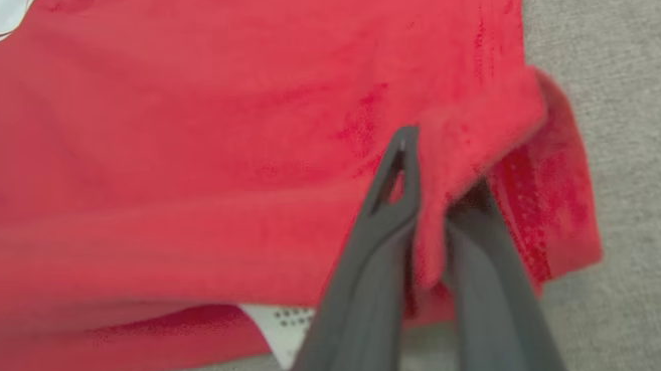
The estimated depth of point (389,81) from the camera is 185 mm.
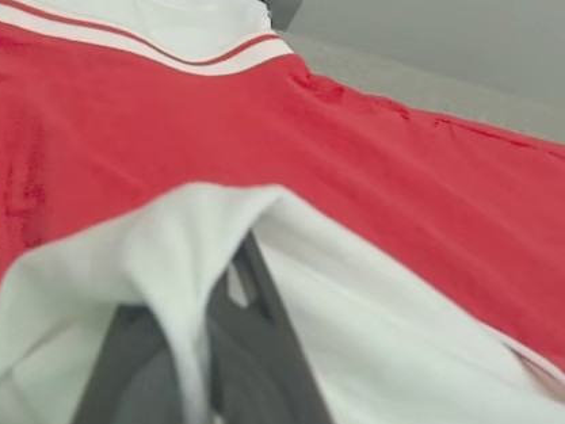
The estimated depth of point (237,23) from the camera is 342 mm.
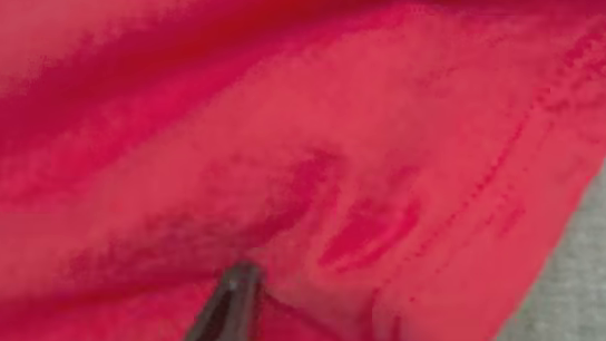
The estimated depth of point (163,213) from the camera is 101 mm.
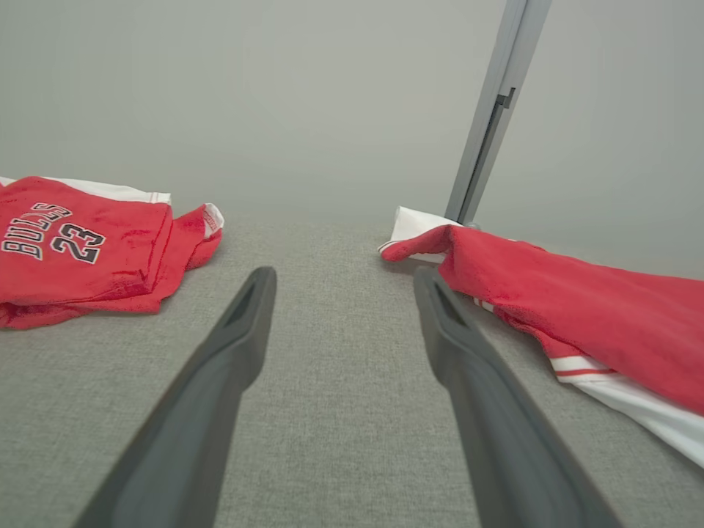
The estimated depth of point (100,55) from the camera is 578 mm.
